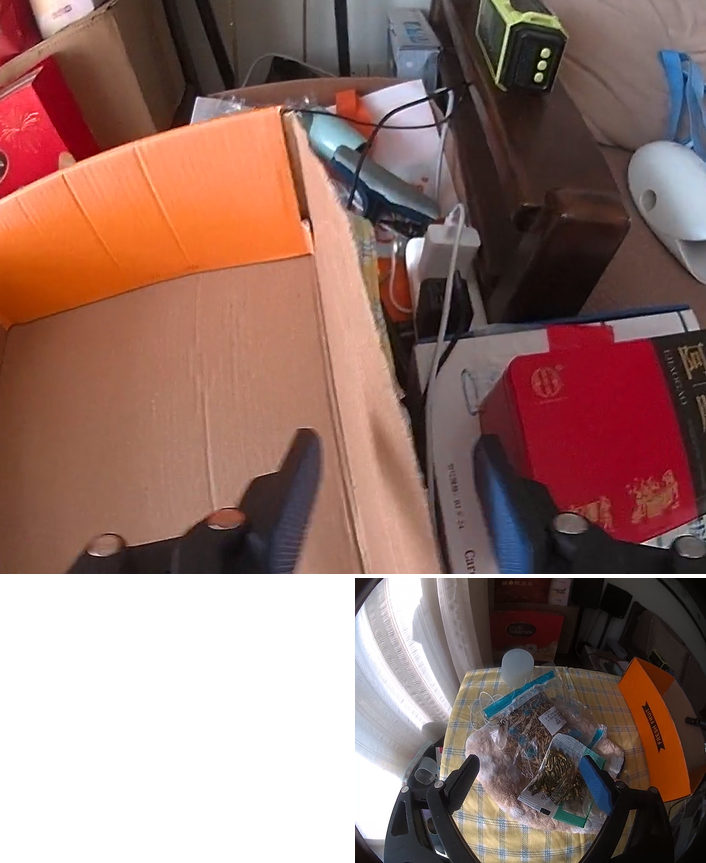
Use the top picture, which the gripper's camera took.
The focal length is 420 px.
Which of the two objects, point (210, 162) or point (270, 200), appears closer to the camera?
point (210, 162)

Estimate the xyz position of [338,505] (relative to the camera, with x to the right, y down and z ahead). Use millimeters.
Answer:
(-8, 95, 168)

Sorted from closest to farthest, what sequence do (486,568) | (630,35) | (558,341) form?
(486,568) → (558,341) → (630,35)

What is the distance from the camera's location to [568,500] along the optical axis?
168 mm

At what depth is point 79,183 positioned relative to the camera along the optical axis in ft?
0.539

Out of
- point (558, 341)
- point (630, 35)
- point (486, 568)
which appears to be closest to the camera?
point (486, 568)

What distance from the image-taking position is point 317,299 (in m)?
0.224

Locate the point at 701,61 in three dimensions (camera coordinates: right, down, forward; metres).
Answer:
(0.581, -0.423, 0.469)

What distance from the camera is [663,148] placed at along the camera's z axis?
1.549 ft

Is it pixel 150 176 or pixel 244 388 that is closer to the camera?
pixel 150 176

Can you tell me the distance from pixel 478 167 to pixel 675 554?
0.419m

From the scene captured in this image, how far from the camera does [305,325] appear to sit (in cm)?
21.6

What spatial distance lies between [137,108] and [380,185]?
39.9cm

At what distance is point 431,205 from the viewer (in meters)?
0.506

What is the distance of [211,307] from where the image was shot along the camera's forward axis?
226 millimetres

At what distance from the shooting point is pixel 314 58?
837 millimetres

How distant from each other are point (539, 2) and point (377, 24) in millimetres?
568

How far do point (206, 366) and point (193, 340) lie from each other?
0.058 feet

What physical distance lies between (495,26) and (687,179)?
1.077 feet

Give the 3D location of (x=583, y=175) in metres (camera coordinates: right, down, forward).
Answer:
(0.189, -0.098, 0.307)

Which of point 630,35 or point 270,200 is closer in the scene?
point 270,200

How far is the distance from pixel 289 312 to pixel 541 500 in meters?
0.165

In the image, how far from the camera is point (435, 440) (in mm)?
261
